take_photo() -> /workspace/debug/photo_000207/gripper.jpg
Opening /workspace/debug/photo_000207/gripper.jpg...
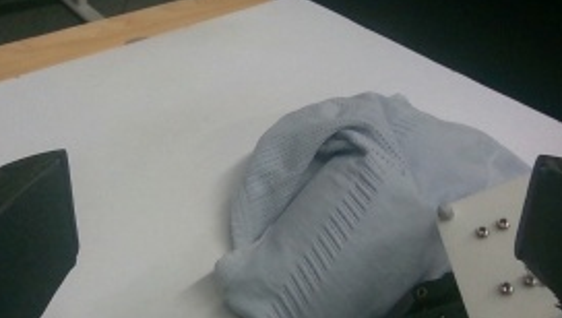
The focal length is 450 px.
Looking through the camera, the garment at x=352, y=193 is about 25.9 centimetres away.
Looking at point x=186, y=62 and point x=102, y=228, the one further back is point x=186, y=62.
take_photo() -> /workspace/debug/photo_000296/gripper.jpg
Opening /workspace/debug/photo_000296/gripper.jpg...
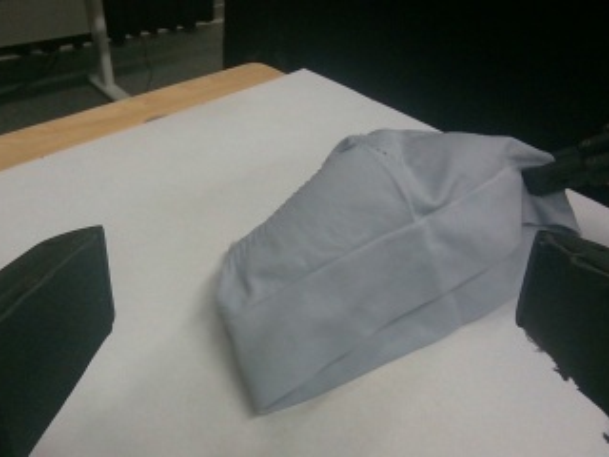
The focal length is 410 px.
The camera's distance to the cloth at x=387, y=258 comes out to 27.0 centimetres.
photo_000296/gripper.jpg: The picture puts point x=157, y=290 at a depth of 29.1 centimetres.
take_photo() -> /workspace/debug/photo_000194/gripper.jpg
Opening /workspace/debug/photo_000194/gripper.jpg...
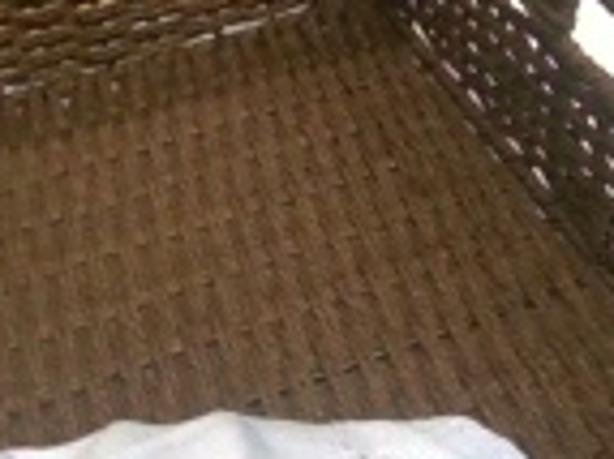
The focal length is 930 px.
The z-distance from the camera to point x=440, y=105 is 37.1 centimetres.
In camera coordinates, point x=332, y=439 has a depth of 18.7 centimetres.
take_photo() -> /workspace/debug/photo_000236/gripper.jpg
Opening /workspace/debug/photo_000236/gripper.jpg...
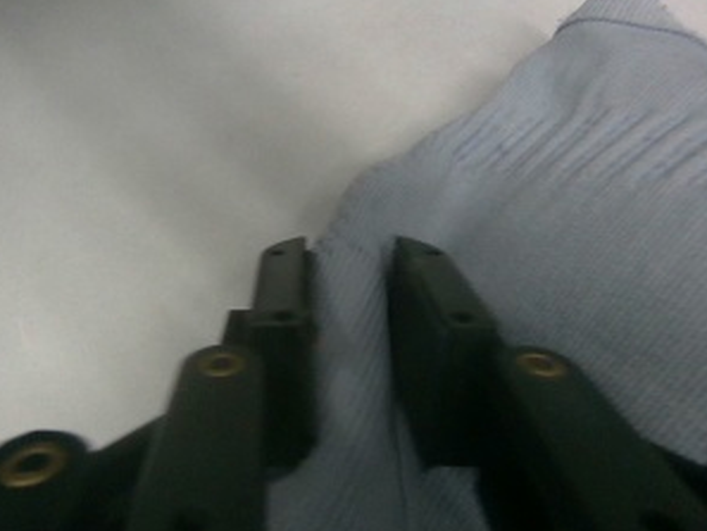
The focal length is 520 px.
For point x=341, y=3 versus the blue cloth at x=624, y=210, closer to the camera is the blue cloth at x=624, y=210.
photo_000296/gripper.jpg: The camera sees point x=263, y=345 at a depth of 24.7 centimetres.
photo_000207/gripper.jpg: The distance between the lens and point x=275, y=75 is 47.4 centimetres.
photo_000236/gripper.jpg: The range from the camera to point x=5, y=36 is 13.2 centimetres.
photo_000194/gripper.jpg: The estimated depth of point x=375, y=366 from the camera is 28.5 centimetres.
